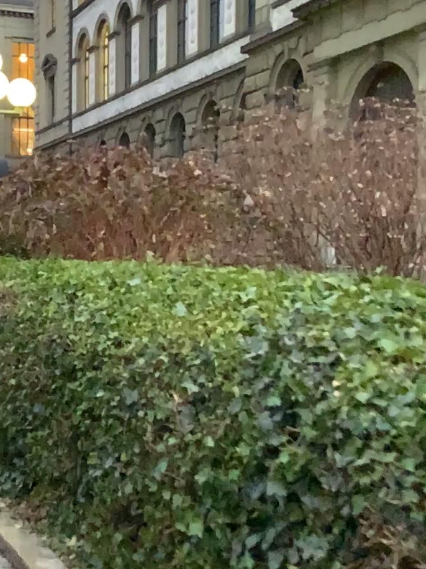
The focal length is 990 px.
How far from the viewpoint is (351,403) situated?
9.22 ft

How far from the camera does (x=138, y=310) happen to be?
464 centimetres

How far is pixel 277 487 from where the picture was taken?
3.03 m

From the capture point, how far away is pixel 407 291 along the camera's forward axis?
3445 mm

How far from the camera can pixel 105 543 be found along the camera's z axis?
4210mm

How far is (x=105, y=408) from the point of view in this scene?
4407 millimetres

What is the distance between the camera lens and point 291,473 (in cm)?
299

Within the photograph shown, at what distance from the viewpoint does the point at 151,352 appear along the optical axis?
4.12 m

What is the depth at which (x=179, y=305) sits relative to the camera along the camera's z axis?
4355 mm
